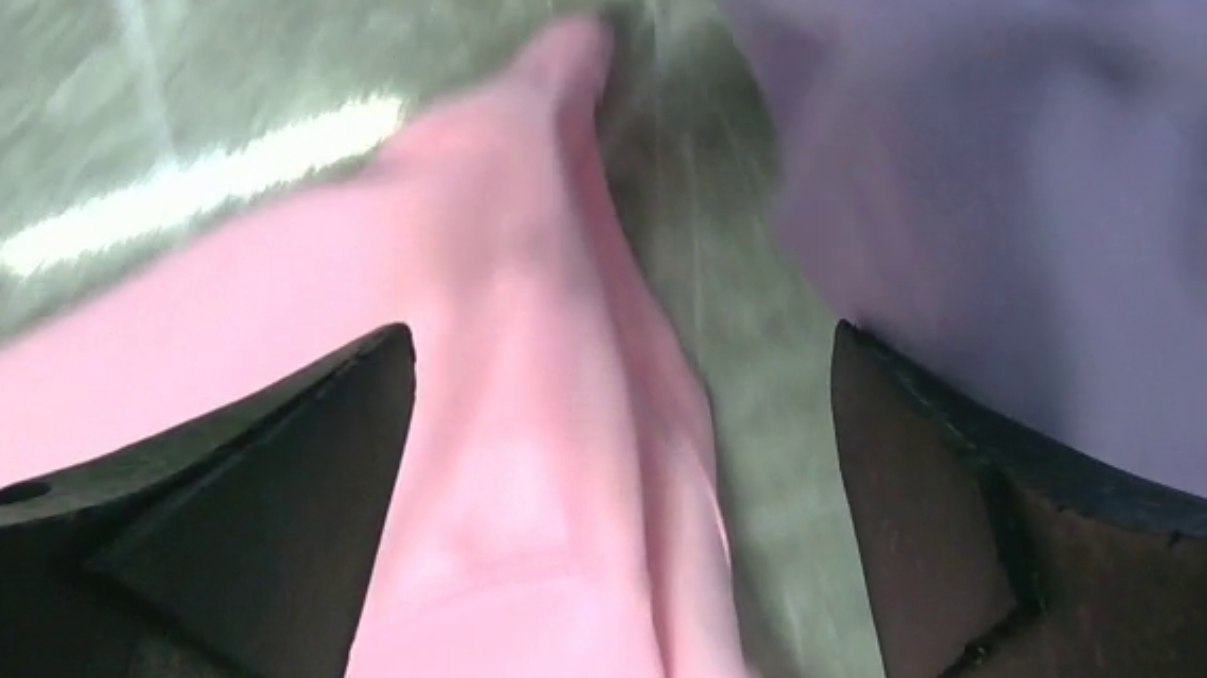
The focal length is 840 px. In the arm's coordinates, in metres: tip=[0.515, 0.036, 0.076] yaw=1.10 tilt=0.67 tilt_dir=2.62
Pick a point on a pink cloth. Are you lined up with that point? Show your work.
Pink cloth: at (549, 619)
Going straight down, the gripper lands at: (619, 276)
Error right in the image ≈ -0.019 m
Error up in the image ≈ -0.089 m
Image right, in the arm's axes = (cos(yaw), sin(yaw)) = (cos(1.10), sin(1.10)) = (0.454, 0.891)
Image up, in the arm's axes = (-sin(yaw), cos(yaw)) = (-0.891, 0.454)
Move = error right × image right + error up × image up = -0.019 × (0.454, 0.891) + (-0.089) × (-0.891, 0.454) = (0.071, -0.057) m
Goal = tip + move = (0.515, 0.036) + (0.071, -0.057) = (0.586, -0.021) m
Distance to move = √(0.071² + (-0.057)²) = 0.091 m
Lined up (within 0.02 m)? 0.091 ≥ 0.02, so no
